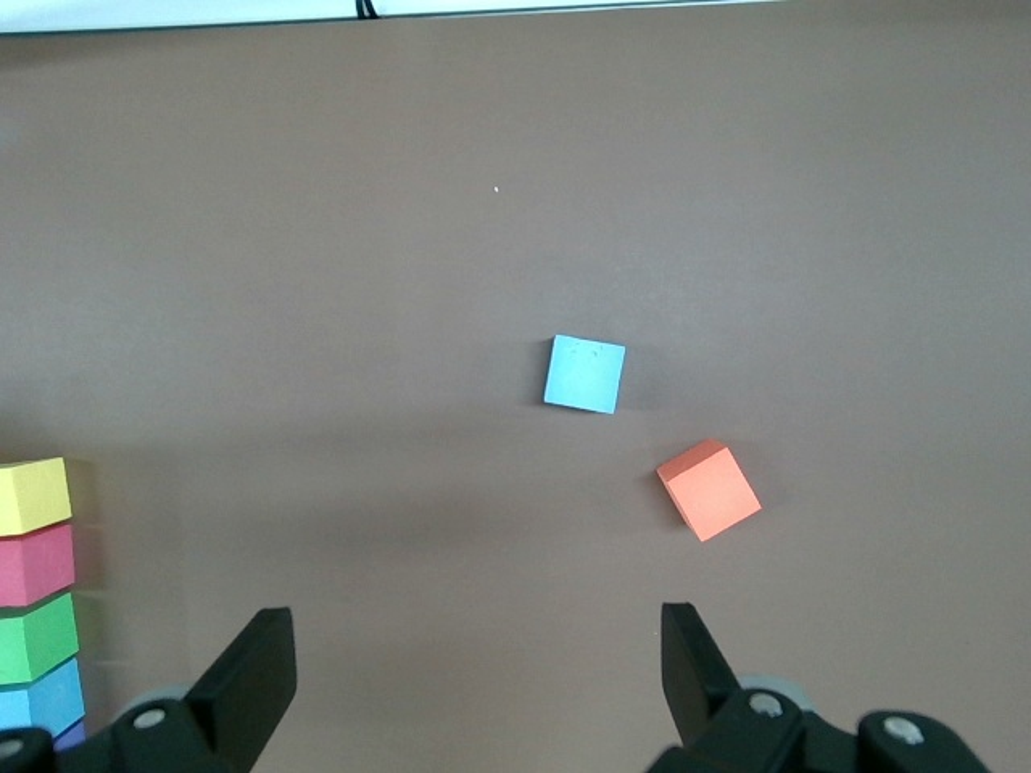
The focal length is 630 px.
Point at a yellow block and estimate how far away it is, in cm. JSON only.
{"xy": [34, 487], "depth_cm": 56.7}
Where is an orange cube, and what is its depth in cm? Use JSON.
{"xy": [703, 479], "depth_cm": 53.8}
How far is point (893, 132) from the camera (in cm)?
57.3
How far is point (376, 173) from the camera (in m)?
0.585
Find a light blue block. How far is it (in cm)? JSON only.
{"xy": [585, 369], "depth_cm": 53.6}
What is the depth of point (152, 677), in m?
0.615
